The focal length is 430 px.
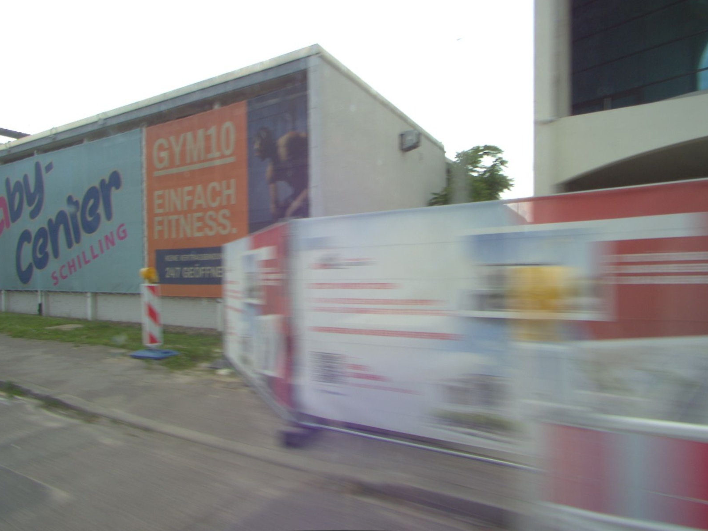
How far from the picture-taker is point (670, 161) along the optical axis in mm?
11699

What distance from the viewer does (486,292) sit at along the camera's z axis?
3169 mm

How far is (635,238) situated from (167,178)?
1545 cm

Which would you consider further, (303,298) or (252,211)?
(252,211)

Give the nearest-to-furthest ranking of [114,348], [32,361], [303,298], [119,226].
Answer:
[303,298]
[32,361]
[114,348]
[119,226]

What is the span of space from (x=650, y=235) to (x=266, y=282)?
3.44m

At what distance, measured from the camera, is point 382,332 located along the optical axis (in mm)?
3560

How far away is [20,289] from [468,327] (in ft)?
81.5

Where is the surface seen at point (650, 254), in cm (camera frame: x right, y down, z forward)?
(179, -6, 270)

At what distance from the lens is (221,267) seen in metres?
14.1

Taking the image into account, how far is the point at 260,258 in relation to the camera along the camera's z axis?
16.3 feet

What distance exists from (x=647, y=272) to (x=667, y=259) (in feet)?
0.41

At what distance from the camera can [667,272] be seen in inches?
105

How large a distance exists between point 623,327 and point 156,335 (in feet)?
23.6

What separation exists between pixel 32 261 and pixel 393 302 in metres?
22.3

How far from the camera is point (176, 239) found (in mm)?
15143

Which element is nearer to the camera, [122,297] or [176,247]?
[176,247]

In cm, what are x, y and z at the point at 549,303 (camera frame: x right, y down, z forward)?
(66, 13, 150)

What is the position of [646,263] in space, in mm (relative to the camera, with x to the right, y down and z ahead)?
(1776, -10, 2709)

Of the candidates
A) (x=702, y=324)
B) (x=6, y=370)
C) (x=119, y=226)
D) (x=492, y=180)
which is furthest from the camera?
(x=492, y=180)

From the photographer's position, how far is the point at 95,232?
17.5 metres

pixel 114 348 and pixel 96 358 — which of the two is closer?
pixel 96 358

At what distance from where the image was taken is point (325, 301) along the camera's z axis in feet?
12.6
